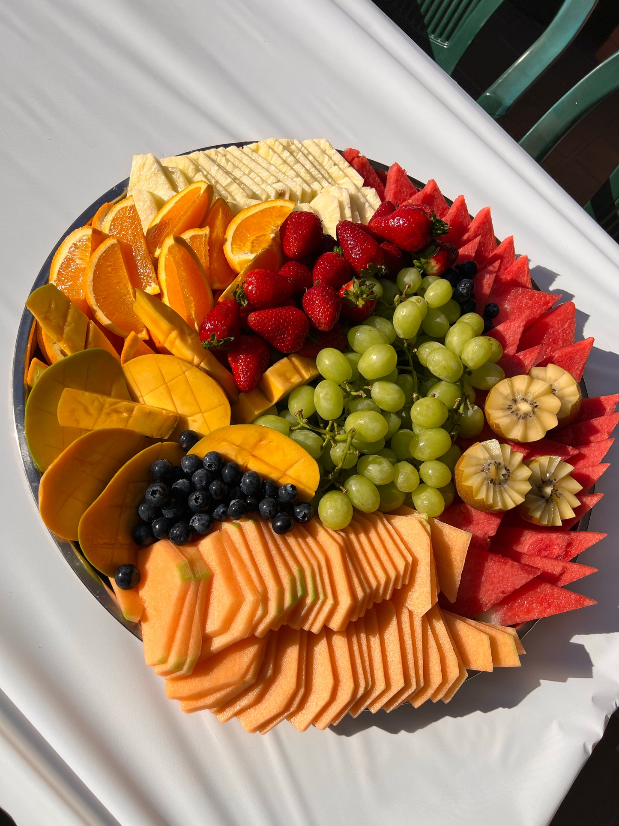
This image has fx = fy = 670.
- Work out how far the mango slice at (x=264, y=454) is from the surface at (x=111, y=317). [millimeters]
- 138 mm
- Need depth of the watermelon wedge at (x=535, y=604) from the camera. [millimeters]
- 437 mm
- What's the z-distance of the round metal tray from the camera, in millimeters?
- 434 mm
- what's the real distance the orange slice at (x=112, y=291) to the round metal tray at (x=21, y=397)
[millimeters]
- 91 mm
- depth from camera for the orange slice at (x=112, y=291)
[millimeters]
- 438 mm
